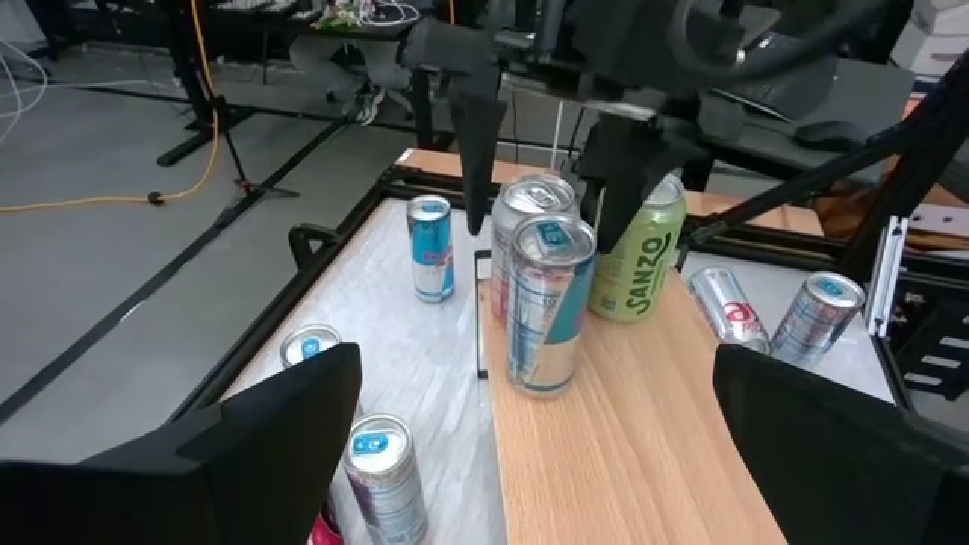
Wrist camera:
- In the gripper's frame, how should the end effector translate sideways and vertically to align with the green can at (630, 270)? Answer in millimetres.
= 99 to the right, then 70 down
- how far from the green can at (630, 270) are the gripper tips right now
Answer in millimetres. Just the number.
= 291
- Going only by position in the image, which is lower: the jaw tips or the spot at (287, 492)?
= the spot at (287, 492)
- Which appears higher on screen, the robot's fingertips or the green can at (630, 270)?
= the green can at (630, 270)
